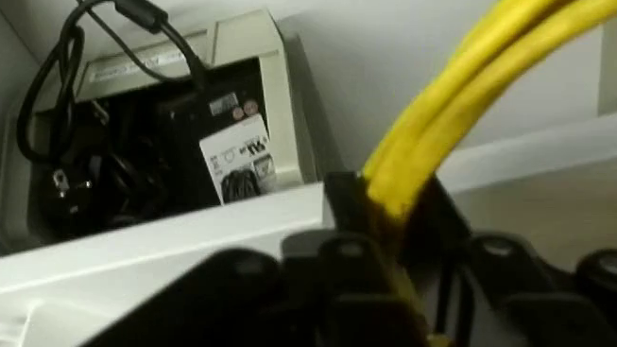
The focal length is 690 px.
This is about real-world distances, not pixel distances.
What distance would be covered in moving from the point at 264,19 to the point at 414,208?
36.7cm

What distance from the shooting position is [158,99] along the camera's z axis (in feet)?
1.64

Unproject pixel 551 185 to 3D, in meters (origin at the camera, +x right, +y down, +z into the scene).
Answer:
(0.076, 0.004, 0.224)

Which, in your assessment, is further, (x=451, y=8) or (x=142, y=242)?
(x=451, y=8)

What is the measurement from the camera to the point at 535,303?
0.10m

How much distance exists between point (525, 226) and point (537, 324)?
0.463 feet

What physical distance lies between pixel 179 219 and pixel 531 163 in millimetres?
123

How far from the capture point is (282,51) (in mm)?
474

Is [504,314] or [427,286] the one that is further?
[427,286]

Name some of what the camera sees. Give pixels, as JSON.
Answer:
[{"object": "yellow cable", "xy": [480, 55]}]

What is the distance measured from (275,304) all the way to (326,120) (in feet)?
1.66

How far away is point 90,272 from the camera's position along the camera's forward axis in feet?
0.82

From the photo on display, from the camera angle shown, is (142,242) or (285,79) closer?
(142,242)

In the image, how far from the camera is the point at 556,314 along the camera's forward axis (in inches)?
4.05

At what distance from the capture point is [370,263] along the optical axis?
0.404ft

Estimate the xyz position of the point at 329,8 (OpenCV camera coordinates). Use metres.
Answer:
(0.016, -0.130, 0.551)

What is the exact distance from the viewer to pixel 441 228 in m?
0.14

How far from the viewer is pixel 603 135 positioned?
222mm
